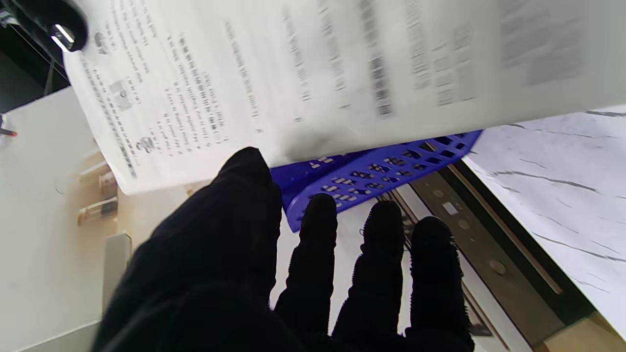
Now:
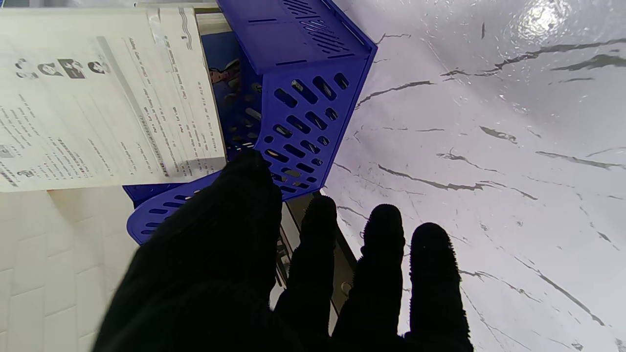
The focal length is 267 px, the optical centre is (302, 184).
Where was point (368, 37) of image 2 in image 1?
out of view
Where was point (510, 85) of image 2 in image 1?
out of view
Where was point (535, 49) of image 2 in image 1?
out of view
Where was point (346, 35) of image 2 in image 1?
out of view
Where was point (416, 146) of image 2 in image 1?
out of view
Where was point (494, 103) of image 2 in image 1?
out of view
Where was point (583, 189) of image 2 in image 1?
out of view
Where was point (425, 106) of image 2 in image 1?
out of view
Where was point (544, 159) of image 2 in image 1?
out of view
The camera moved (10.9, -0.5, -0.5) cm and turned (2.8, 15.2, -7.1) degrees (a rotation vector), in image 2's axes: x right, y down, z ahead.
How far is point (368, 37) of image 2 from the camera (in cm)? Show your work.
In image 1: out of view, so can't triangulate
Depth by eye ≈ 27.4 cm
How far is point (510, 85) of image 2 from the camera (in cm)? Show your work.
In image 1: out of view, so can't triangulate
Depth by eye ≈ 17.2 cm
